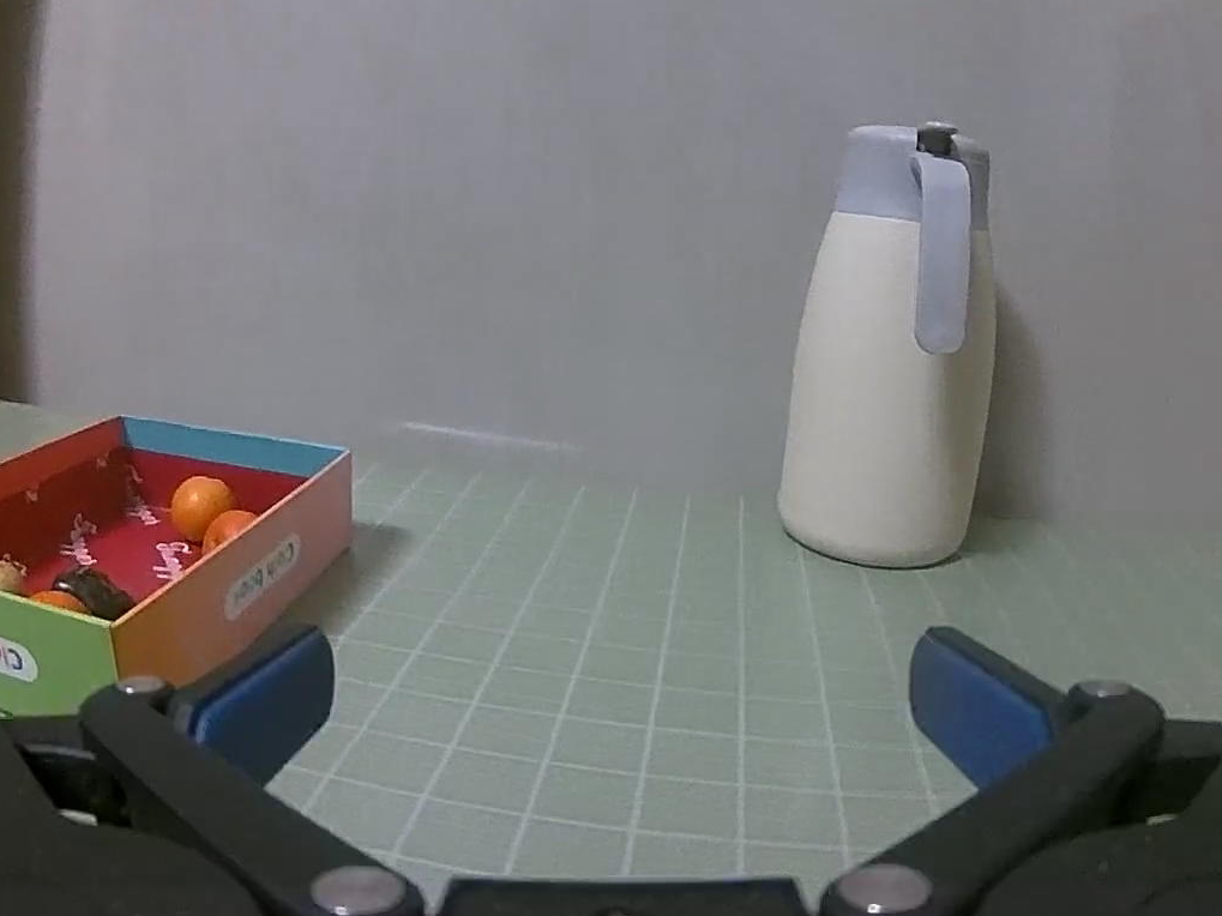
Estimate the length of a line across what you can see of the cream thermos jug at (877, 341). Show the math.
Physical span: about 12.1 cm
Edges: (799, 332), (994, 355)
Span in pixels = sqrt((994 - 799)^2 + (355 - 332)^2) = 196 px
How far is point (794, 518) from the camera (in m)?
0.548
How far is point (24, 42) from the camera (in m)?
0.654
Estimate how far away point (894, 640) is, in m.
0.428
